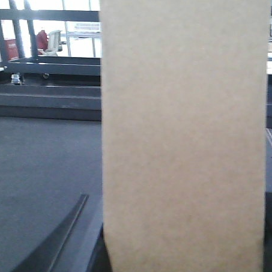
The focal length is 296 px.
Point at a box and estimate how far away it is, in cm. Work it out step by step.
Pixel: (185, 142)
Edges: (102, 141), (265, 141)
Size in pixels = 265 - 102 = 163 px
Real size ≈ 5.0 cm
Distance from the camera = focal length · real size / size in pixels = 296 · 5.0 / 163 = 9.1 cm
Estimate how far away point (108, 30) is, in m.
0.088
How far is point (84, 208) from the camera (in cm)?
9.8
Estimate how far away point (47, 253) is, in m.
0.077
